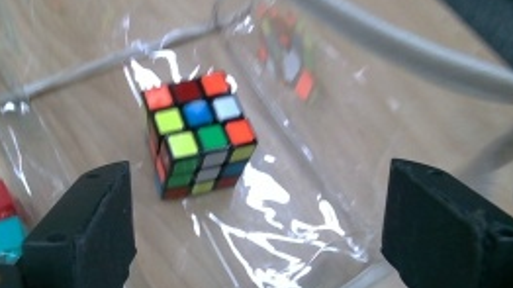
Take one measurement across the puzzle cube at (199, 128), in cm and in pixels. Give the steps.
True size ≈ 7.4 cm
Opposite edges: (188, 81), (213, 189)
Size in the image = √((213 - 188)² + (189 - 81)²) = 111 px
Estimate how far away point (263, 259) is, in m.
0.281
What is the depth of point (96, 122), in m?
0.311
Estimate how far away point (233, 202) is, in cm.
29.7
